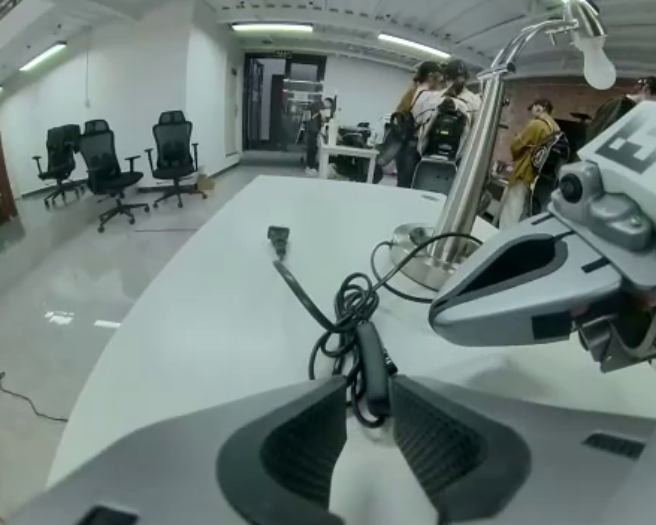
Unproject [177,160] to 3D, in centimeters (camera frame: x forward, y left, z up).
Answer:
(260.3, 198.5, 130.1)

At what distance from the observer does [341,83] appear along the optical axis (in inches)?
156.29

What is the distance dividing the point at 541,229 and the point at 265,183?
0.586m

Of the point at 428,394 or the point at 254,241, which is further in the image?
the point at 254,241

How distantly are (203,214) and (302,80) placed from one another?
12.854 ft

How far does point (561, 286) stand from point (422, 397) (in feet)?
0.274

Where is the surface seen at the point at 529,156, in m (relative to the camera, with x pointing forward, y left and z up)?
(1.404, -1.733, 0.977)

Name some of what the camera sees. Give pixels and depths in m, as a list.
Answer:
- plug (280, 237): 0.281 m

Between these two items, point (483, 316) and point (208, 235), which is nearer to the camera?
point (483, 316)

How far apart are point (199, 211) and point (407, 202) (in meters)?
2.630

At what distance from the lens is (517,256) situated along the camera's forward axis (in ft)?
0.379

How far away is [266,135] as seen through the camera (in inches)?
193.19

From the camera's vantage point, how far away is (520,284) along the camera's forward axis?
8.9 centimetres

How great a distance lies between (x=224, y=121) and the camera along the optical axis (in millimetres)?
3828

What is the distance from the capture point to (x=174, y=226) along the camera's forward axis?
7.039ft

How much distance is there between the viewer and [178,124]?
2416 mm

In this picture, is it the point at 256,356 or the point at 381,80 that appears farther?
the point at 381,80

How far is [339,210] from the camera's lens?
436mm
